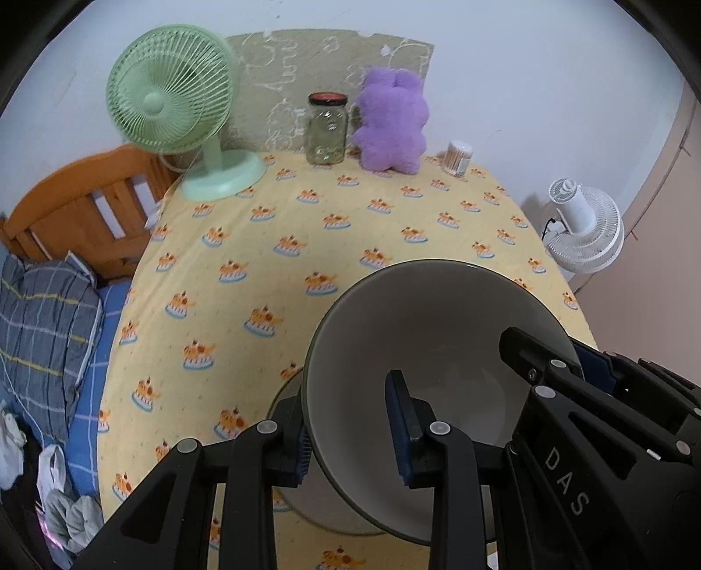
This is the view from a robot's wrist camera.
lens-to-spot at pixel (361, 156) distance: 46.2 centimetres.
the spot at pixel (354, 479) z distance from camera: 8.1 centimetres.
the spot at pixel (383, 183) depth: 45.1 centimetres.
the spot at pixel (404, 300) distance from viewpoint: 12.3 centimetres.
